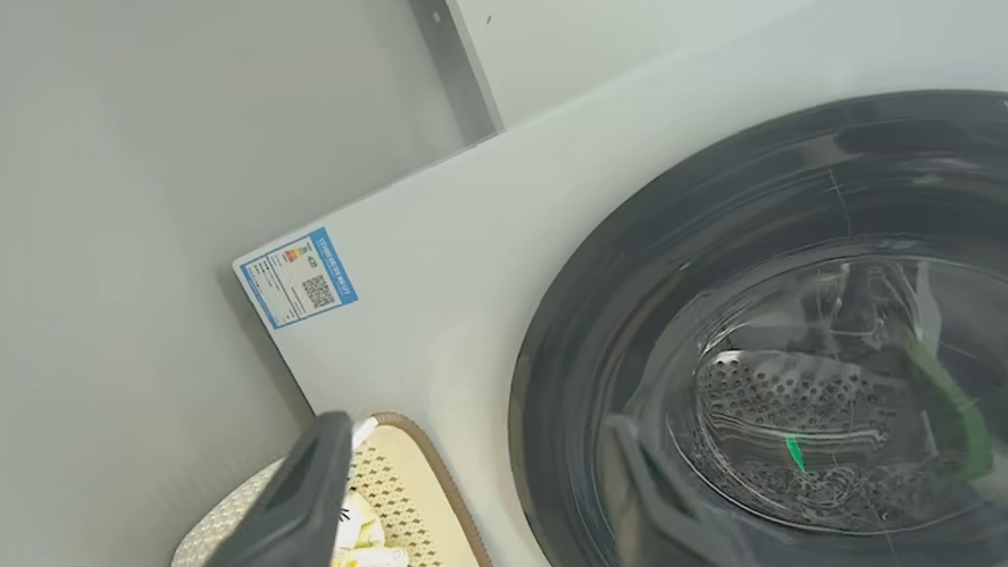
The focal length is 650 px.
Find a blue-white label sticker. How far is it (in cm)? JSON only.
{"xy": [297, 277], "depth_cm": 56.6}
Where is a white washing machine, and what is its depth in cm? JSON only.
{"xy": [938, 207], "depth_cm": 36.6}
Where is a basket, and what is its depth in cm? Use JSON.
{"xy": [408, 485], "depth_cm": 60.3}
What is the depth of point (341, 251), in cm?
53.7
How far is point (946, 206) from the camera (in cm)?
36.5
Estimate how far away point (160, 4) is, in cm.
62.5
